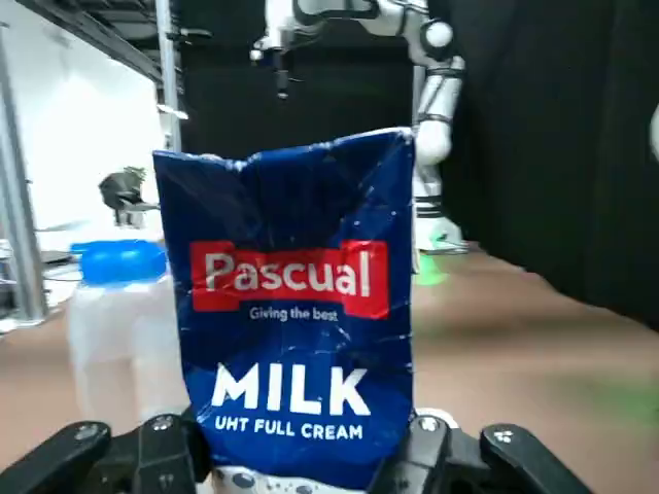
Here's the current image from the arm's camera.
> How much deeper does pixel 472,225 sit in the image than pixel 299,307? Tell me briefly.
Roughly 49.0 inches farther from the camera.
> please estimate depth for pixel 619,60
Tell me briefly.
Roughly 29.5 inches.
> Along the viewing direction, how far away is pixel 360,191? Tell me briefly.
The depth is 3.8 inches.
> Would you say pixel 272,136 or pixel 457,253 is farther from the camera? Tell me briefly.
I'd go with pixel 272,136.
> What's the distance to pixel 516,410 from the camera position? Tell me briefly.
Maybe 20.3 inches.
